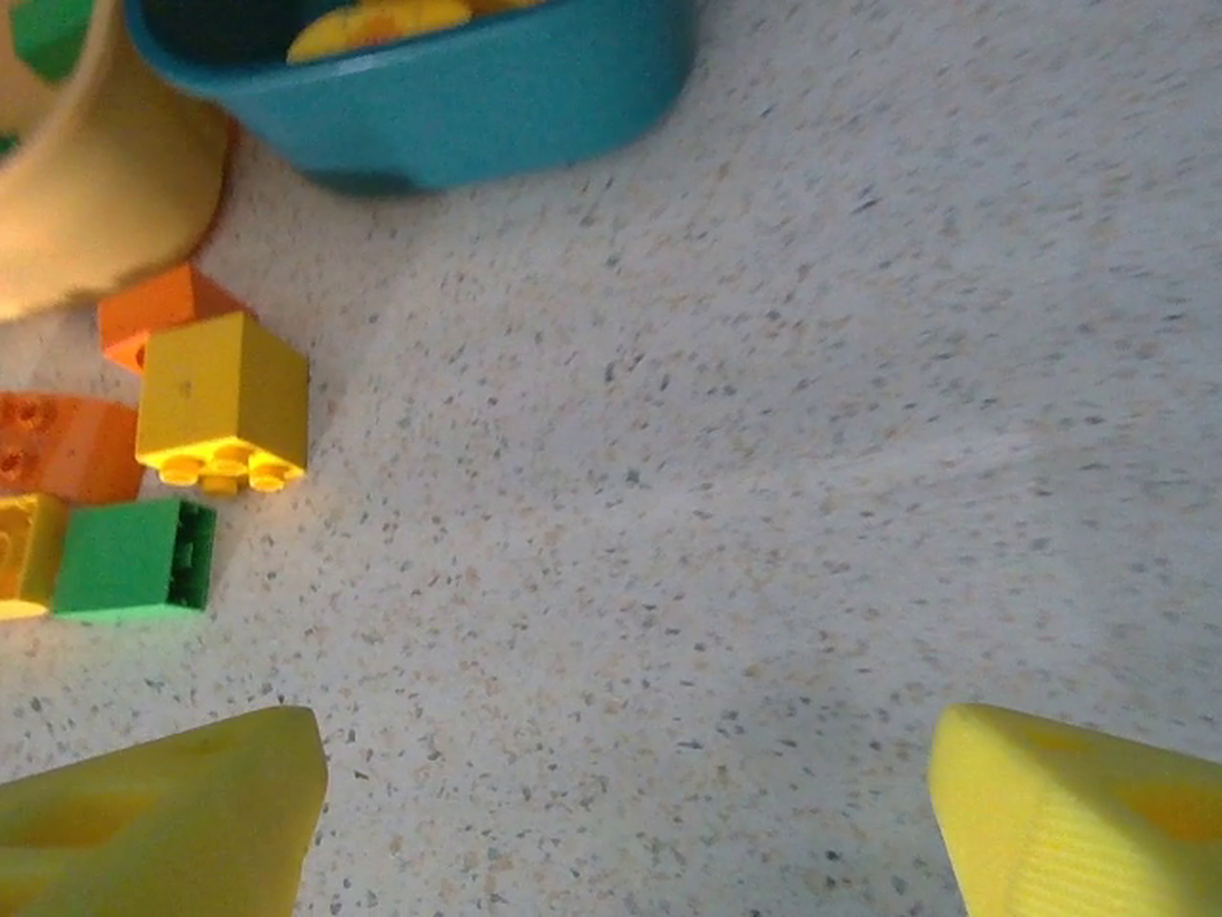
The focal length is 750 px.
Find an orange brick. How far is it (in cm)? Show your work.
Location: (65, 444)
Edges: (71, 396), (71, 501)
Size in pixels = 501 - 396 = 105 px
True size ≈ 3.3 cm
Depth = focal length * true size / size in pixels = 750 * 3.3 / 105 = 23.6 cm
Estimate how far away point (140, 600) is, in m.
0.20
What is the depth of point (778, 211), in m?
0.22
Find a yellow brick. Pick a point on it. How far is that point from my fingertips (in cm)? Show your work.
Where the fingertips would meet: pixel (624, 743), depth ≈ 9.3 cm
Yellow brick: pixel (31, 520), depth ≈ 21.4 cm
Ahead = object depth - fingertip depth = 21.4 - 9.3 = 12.1 cm
Right of the fingertips ≈ -17.0 cm
Down from the fingertips ≈ -1.9 cm
Total distance = sqrt(ahead^2 + right^2 + down^2) = sqrt(12.1^2 + (-17.0)^2 + (-1.9)^2) = 21.0 cm
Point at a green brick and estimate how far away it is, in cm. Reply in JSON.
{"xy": [138, 558], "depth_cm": 20.8}
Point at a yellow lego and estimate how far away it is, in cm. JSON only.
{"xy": [222, 425], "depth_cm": 19.6}
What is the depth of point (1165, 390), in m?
0.18
